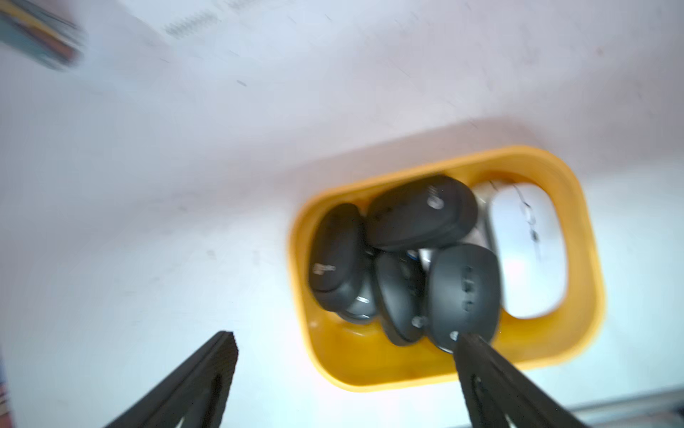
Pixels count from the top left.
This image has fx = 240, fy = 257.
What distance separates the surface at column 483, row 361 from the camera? 0.077 m
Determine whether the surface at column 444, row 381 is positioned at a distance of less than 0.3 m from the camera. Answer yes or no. yes
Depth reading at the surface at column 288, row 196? 0.277 m
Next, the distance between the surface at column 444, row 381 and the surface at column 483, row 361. 0.151 m
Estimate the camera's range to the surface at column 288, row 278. 0.275 m
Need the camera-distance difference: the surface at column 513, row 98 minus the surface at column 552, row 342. 0.047 m
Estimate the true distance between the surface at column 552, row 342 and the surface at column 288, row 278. 0.255 m
